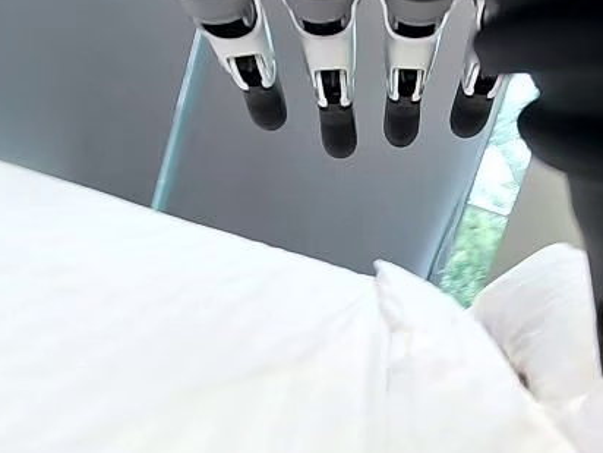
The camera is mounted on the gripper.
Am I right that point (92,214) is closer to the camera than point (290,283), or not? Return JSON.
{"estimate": false}
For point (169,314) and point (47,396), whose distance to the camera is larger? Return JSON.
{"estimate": "point (169,314)"}
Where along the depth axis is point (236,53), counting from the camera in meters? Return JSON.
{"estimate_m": 0.150}
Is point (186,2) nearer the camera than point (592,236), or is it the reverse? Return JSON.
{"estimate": "point (592,236)"}
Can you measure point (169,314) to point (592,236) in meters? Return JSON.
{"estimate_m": 0.617}
